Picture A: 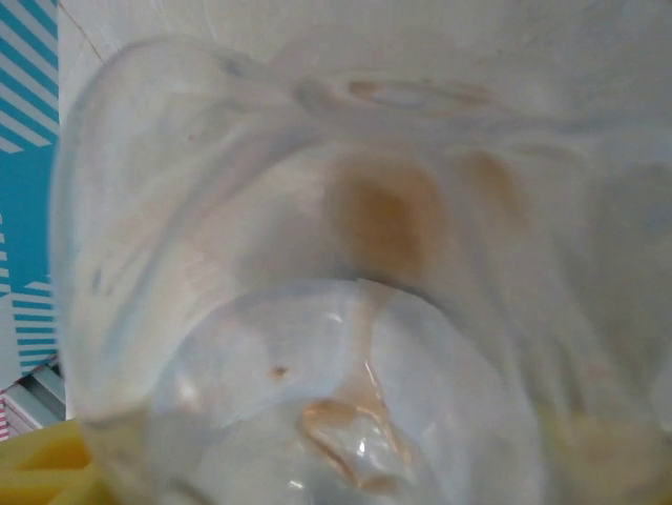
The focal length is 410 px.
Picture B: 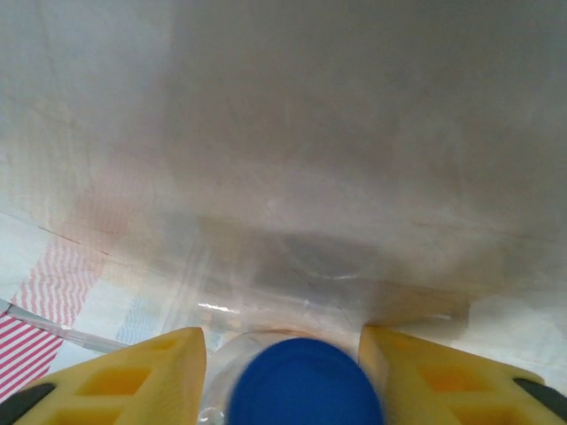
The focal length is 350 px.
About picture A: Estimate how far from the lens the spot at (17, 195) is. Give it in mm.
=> 184 mm.
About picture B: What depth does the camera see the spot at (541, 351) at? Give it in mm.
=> 76 mm.
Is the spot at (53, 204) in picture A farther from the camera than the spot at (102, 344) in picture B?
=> No.
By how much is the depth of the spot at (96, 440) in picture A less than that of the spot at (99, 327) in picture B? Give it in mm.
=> 137 mm.
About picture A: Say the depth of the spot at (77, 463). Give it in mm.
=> 71 mm.
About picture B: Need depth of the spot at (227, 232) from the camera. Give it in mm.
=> 62 mm.
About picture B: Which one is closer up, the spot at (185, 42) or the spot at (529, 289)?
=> The spot at (185, 42).
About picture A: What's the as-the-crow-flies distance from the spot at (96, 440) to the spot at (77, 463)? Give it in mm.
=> 6 mm.
